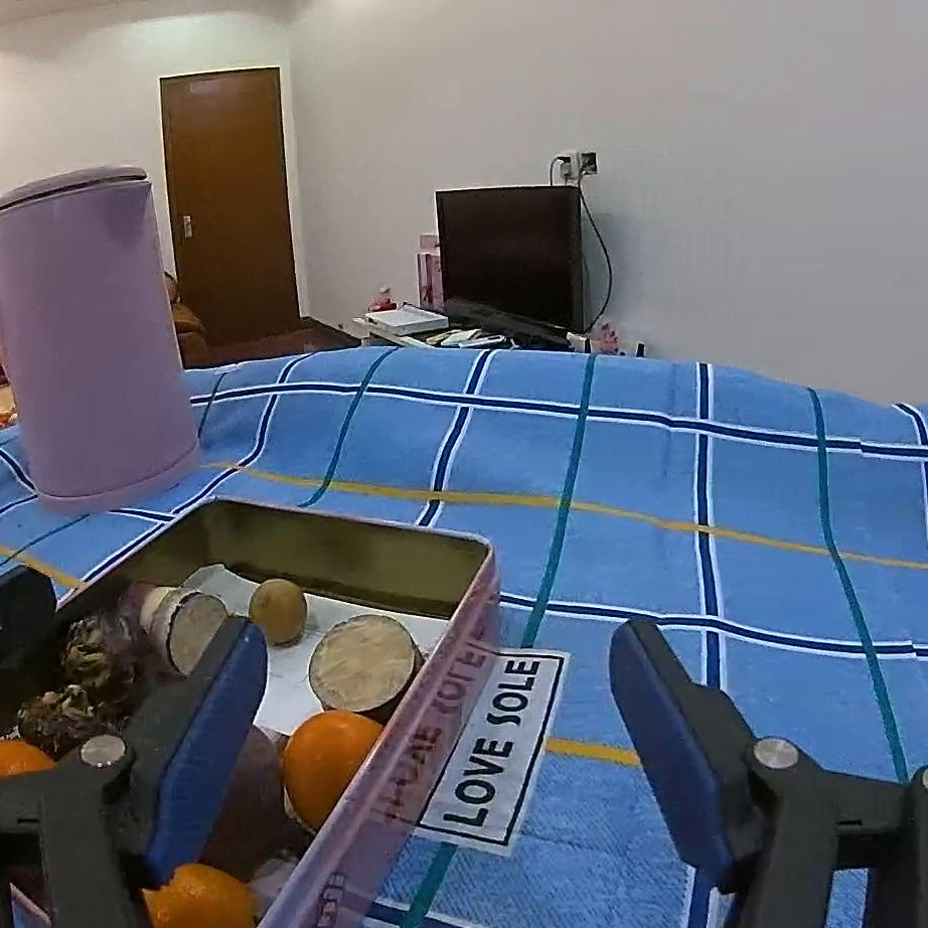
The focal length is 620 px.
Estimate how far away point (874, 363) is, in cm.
106.8
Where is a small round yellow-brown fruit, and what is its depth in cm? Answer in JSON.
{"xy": [279, 605], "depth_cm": 25.2}
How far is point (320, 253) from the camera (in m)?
3.922
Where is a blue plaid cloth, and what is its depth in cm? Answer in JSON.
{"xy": [878, 573], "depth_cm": 25.8}
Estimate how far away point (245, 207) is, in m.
3.981
